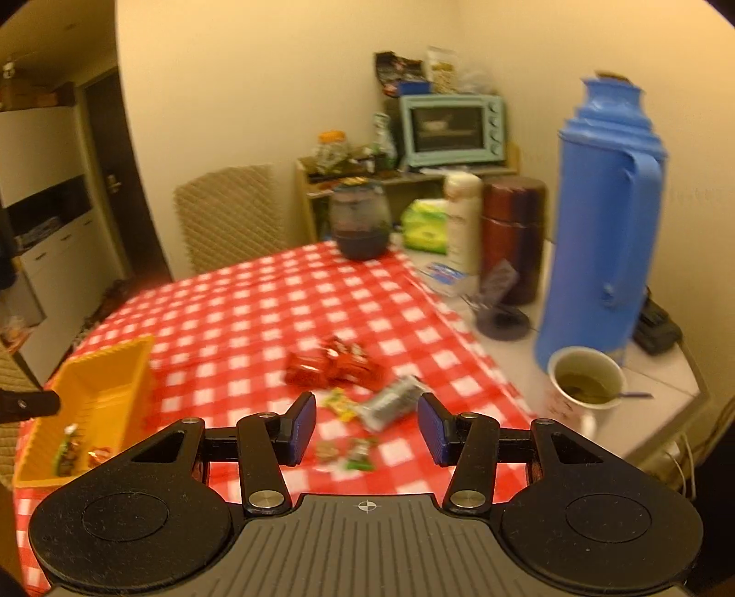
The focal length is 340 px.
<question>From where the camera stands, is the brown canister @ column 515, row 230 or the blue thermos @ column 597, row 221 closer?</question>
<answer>the blue thermos</answer>
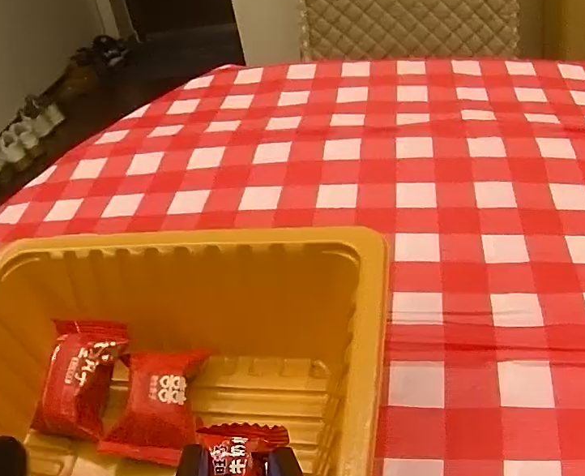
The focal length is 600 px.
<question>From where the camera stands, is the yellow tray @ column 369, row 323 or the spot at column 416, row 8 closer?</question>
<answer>the yellow tray @ column 369, row 323</answer>
